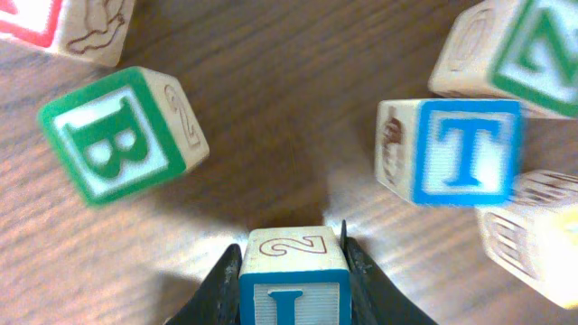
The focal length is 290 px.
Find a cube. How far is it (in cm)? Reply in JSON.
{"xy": [123, 132], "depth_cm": 7.4}
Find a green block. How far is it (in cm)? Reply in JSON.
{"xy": [535, 69], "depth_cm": 7.7}
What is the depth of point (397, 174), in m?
0.090
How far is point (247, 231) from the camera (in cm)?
11.3
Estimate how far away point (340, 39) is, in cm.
10.3
